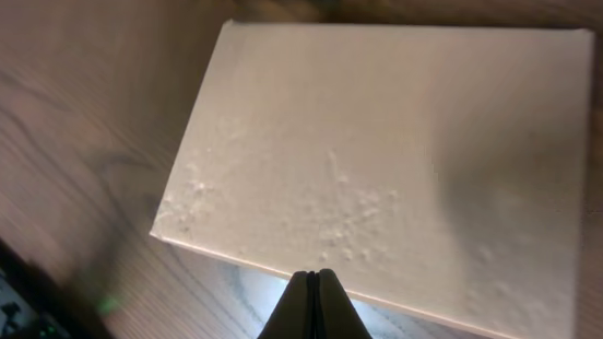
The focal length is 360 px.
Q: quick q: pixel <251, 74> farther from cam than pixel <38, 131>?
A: No
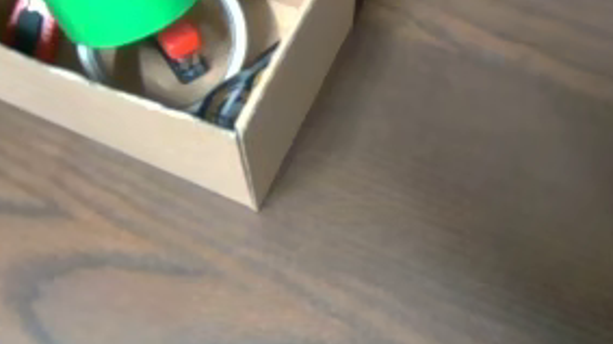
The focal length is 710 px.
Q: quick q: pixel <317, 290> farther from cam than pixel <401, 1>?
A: No
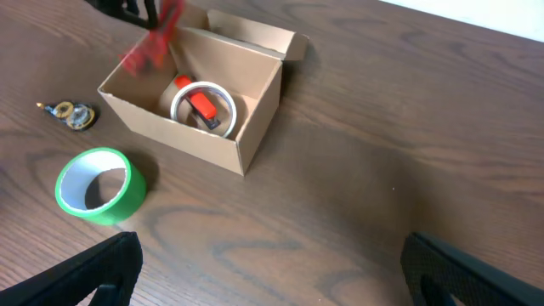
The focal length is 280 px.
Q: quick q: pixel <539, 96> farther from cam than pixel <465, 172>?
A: Yes
